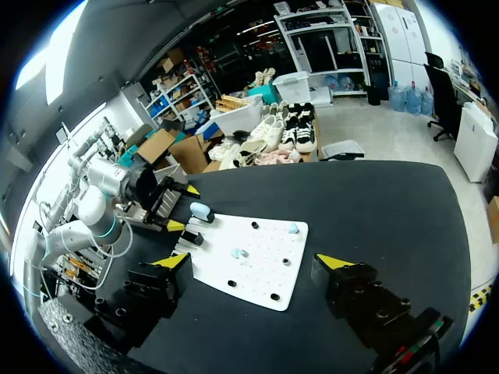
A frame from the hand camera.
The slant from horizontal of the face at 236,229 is 1 degree.
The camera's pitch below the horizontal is 40 degrees.
